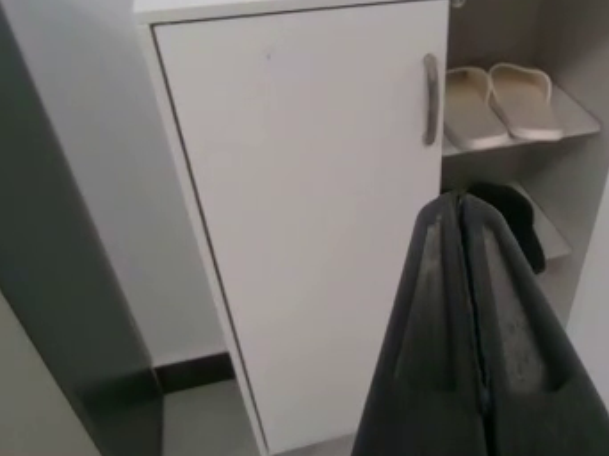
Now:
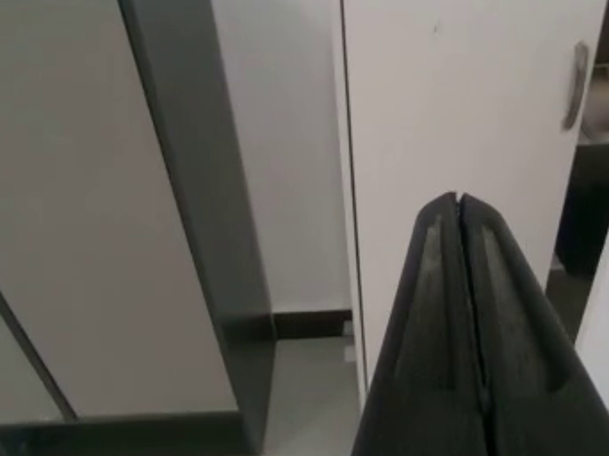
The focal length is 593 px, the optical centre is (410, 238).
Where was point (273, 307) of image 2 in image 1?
[153, 360]
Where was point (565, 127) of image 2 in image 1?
[426, 142]
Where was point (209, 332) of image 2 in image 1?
[66, 413]
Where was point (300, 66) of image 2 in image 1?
[137, 100]
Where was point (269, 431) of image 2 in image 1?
out of view
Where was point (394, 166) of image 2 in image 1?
[248, 206]
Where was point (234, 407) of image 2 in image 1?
out of view
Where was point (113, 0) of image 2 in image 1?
out of view
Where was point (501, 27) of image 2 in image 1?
[340, 46]
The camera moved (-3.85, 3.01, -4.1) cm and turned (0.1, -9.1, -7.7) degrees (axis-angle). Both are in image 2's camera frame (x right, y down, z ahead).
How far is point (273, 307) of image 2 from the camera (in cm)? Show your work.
Same point in image 1: (153, 360)
Lens distortion: small
With the camera's turn undone = (153, 360) rotated by (-0.1, 9.1, 7.7) degrees = (245, 327)
Shift in x = 245 − 273 = -28 px
Pixels from centre = 245 − 410 = -165 px
Depth = (focal length × move right − pixels from centre × move ahead) ÷ shift = (593 × (-3.85) − (-165) × (-4.1)) ÷ (-28) = (-2283.05 − 676.5) ÷ (-28) = -2959.55 ÷ (-28) = 105.7 cm
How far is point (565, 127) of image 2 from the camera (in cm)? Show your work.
Same point in image 1: (426, 142)
Lens distortion: small
With the camera's turn undone = (426, 142) rotated by (-0.1, 9.1, 7.7) degrees = (534, 151)
Shift in x = 534 − 565 = -31 px
Pixels from centre = 534 − 410 = 124 px
Depth = (focal length × move right − pixels from centre × move ahead) ÷ shift = (593 × (-3.85) − 124 × (-4.1)) ÷ (-31) = (-2283.05 − (-508.4)) ÷ (-31) = -1774.65 ÷ (-31) = 57.2 cm
